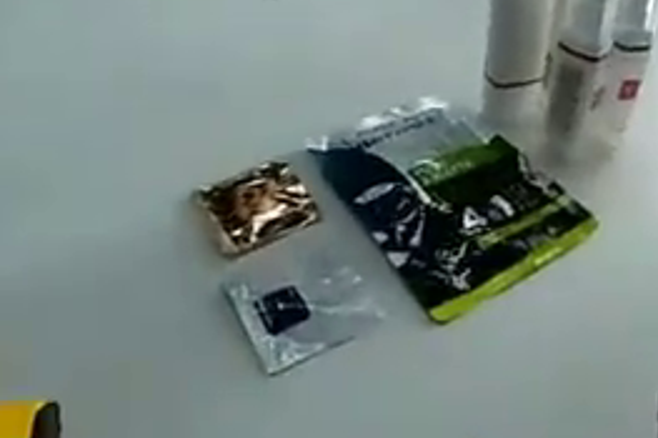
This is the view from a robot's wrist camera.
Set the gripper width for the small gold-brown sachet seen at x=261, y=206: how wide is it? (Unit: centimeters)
6.0 centimeters.
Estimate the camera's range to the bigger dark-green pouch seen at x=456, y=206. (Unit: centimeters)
29.6 centimeters.
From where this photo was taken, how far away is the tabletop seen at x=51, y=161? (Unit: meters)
0.349 meters.
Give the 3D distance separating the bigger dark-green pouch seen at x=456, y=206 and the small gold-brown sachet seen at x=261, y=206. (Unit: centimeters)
11.3 centimeters.
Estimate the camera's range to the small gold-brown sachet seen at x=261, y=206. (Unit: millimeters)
305 millimeters.
